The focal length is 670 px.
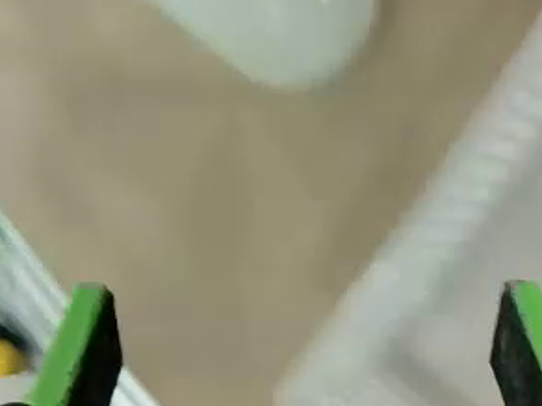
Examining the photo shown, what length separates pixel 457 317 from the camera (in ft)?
1.14

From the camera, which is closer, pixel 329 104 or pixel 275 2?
pixel 275 2

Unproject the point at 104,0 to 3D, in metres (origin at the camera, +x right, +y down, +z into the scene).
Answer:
(-0.126, -0.150, 0.480)

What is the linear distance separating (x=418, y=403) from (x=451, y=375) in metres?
0.03

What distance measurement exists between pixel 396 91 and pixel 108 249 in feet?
0.79

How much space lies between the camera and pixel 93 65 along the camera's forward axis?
48.5 centimetres

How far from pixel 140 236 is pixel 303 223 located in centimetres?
12.9

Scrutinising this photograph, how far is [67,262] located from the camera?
19.74 inches

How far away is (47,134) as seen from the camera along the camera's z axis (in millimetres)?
514

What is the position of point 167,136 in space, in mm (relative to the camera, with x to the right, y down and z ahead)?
(-70, -44, 448)

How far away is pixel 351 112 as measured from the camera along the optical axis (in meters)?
0.38

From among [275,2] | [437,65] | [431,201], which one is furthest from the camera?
[437,65]

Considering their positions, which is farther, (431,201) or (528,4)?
(528,4)

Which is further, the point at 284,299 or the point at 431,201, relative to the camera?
the point at 284,299

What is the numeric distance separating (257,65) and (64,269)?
0.808 ft

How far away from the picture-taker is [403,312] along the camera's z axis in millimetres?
358

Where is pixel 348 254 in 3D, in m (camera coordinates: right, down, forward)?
(0.044, 0.030, 0.381)

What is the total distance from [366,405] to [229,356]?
10.5cm

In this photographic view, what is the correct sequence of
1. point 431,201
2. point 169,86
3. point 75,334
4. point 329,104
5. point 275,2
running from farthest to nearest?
1. point 169,86
2. point 329,104
3. point 275,2
4. point 431,201
5. point 75,334

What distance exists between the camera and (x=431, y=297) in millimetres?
355

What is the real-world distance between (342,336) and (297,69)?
15.0cm

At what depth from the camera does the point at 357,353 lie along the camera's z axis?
0.34 meters

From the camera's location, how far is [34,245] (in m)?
0.52
